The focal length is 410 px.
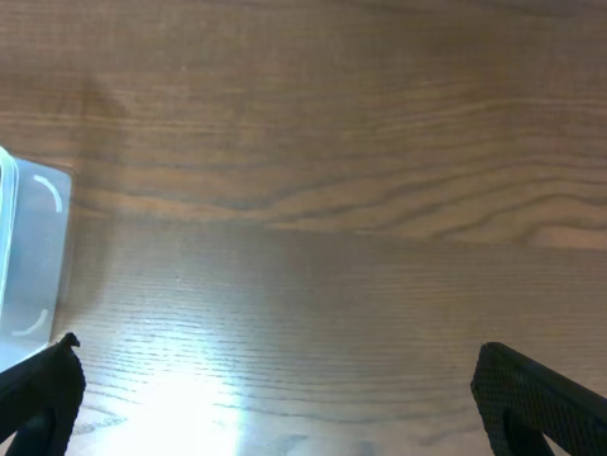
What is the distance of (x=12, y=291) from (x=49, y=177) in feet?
0.335

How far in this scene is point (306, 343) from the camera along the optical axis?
1.176ft

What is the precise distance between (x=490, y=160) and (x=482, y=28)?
110 mm

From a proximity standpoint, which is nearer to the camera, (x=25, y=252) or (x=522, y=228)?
(x=25, y=252)

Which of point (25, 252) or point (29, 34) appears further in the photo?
point (29, 34)

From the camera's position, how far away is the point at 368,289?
0.357 meters

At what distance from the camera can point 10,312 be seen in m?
0.287

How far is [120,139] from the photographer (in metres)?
0.355

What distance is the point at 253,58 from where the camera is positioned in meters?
0.353

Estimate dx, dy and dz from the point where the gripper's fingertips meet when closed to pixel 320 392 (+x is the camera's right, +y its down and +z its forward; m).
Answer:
(0.021, 0.108, 0.264)

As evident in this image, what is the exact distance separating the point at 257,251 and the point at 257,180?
62 millimetres

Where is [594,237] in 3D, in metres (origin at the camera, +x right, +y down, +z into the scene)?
(0.240, 0.008, 0.354)

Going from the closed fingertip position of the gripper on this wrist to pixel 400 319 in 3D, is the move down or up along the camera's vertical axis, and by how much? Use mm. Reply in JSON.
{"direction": "down", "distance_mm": 44}

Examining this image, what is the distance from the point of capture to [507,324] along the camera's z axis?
1.169 ft

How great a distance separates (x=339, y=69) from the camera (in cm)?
35.2

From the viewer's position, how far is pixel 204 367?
0.360m

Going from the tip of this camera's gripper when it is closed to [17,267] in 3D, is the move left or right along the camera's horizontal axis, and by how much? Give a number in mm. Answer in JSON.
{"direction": "left", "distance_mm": 204}

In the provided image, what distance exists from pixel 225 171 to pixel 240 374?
179 mm

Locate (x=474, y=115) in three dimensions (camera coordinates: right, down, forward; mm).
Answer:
(143, -94, 352)

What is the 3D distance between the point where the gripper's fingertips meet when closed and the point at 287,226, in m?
0.264

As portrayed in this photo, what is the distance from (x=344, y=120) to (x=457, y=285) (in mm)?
169

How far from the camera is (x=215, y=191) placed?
0.356m

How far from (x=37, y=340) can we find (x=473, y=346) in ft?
1.238

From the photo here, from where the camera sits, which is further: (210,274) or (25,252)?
(210,274)

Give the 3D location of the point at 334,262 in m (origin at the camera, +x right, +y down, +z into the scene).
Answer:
(0.026, 0.030, 0.356)
